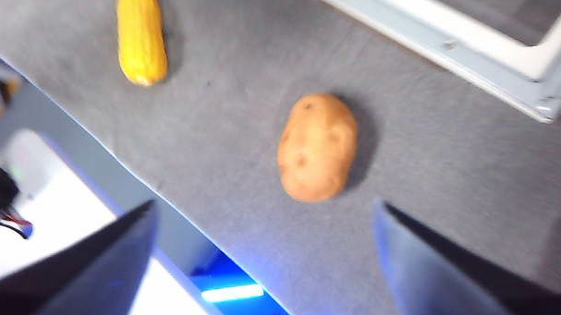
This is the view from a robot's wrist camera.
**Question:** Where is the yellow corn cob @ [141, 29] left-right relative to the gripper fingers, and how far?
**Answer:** My estimate is 13.7 centimeters to the left.

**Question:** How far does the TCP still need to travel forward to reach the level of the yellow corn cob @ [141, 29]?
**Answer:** 33.3 centimeters or so.

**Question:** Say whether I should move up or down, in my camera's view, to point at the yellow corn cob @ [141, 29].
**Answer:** Go up to aim at the yellow corn cob @ [141, 29].

